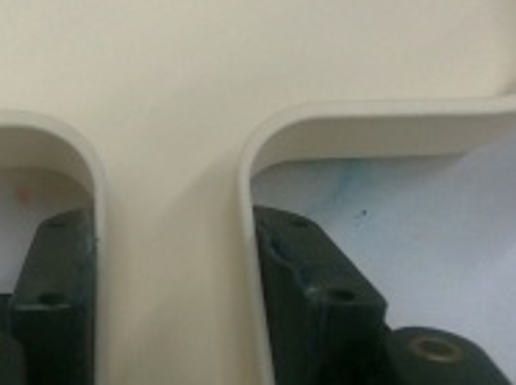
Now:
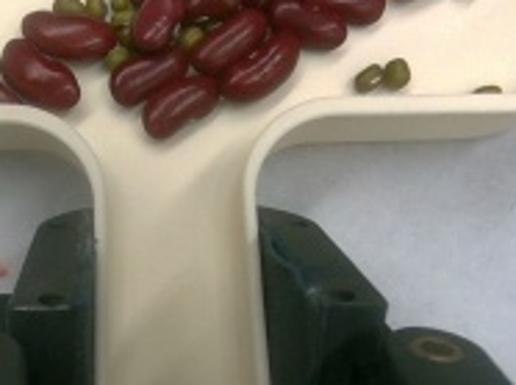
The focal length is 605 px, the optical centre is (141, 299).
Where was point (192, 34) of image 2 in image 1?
out of view
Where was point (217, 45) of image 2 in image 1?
out of view
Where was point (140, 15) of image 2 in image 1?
out of view
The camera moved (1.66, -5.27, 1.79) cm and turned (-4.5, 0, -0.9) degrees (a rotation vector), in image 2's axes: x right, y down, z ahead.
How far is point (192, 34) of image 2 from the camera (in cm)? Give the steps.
Same point in image 1: out of view, so can't triangulate
Depth by eye ≈ 10.7 cm
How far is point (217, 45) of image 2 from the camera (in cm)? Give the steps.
Same point in image 1: out of view, so can't triangulate
Depth by eye ≈ 10.4 cm
